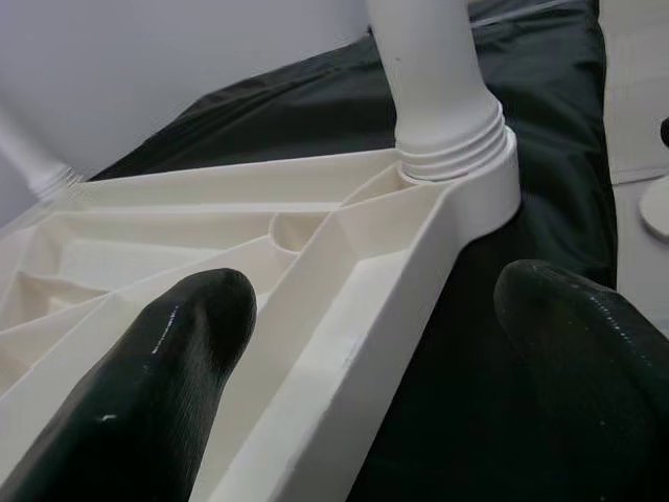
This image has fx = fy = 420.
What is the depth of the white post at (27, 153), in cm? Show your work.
Real size ≈ 4.2 cm
Endpoints: (13, 168), (39, 142)
Size in the image = √((39 - 13)² + (168 - 142)²) = 37 px
Distance from the camera = focal length × real size / size in the image = 420 × 4.2 / 37 = 47.7 cm
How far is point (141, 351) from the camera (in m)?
0.06
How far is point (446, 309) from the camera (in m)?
0.19
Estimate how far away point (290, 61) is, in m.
0.90
